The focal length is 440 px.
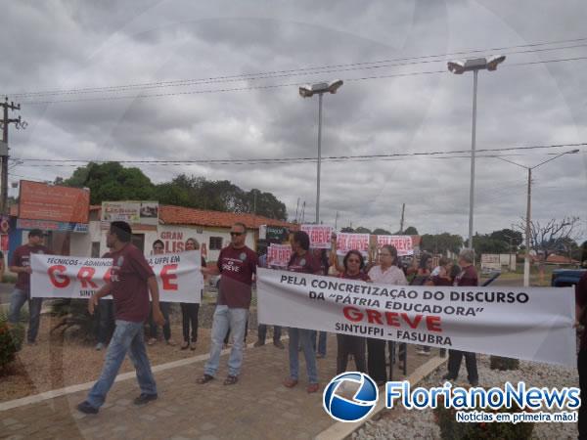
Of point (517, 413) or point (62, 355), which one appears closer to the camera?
point (517, 413)

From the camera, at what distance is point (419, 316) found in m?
4.53

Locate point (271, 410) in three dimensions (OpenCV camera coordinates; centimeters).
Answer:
(-22, 186, 429)

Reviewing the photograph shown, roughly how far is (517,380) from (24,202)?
1071 inches

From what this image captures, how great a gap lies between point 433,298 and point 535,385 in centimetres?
255

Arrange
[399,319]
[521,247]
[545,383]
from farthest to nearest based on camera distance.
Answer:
[521,247], [545,383], [399,319]

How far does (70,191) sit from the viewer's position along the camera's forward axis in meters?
28.3

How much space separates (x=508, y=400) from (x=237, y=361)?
2.86 m

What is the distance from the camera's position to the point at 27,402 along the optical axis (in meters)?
4.26

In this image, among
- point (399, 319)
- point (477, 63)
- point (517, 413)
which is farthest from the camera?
point (477, 63)

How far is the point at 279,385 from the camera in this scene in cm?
504

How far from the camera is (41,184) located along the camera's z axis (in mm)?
25922

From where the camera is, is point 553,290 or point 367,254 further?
point 367,254

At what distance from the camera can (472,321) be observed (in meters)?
4.29

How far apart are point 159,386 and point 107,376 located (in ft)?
3.16

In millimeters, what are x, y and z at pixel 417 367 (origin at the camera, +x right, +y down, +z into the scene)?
(1777, 2114, 6297)

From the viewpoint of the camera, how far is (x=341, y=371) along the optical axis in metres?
4.99

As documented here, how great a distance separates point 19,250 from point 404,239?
8.64m

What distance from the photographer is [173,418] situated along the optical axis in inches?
156

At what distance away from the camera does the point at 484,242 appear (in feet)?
239

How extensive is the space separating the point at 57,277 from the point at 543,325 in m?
6.53

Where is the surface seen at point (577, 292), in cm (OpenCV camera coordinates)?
(235, 60, 362)

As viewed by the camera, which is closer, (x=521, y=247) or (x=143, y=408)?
(x=143, y=408)
